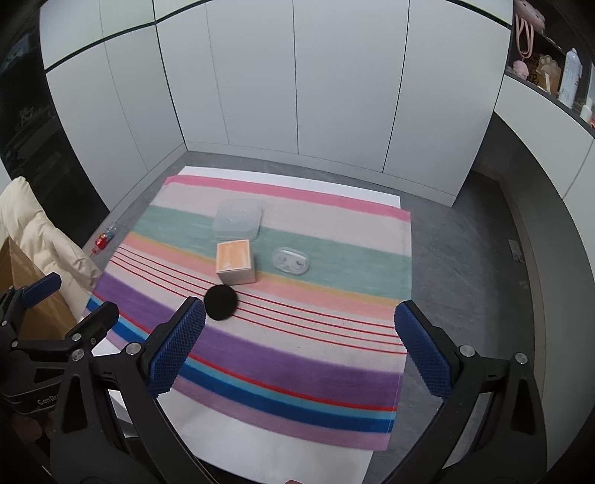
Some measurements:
Has pixel <335, 362> got more than 0.5 m of space between it and the camera?
Nope
What depth would a depth sensor at the camera report for pixel <394, 346> in m?
0.266
What's the depth to pixel <143, 93> in m?
0.939
How far does the camera sit from pixel <385, 341> in m?
0.273
Tell me whether pixel <223, 125> is closer to the camera than pixel <422, 329>.
Nope
How far off is pixel <129, 131> from whoever took this picture in m?
0.971
